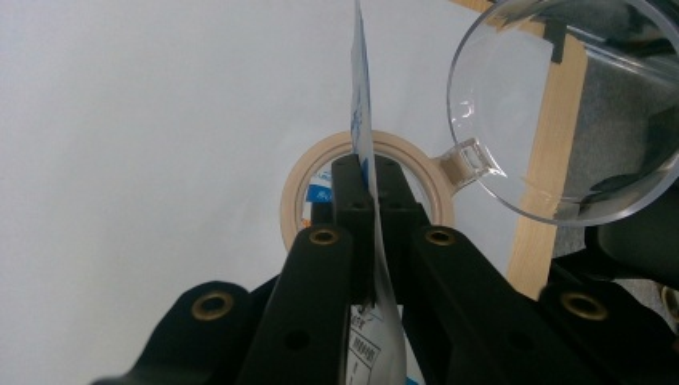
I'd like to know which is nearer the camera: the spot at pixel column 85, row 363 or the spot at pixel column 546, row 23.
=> The spot at pixel column 85, row 363
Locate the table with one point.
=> column 144, row 161
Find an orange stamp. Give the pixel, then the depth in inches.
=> The camera can't see the orange stamp from here.
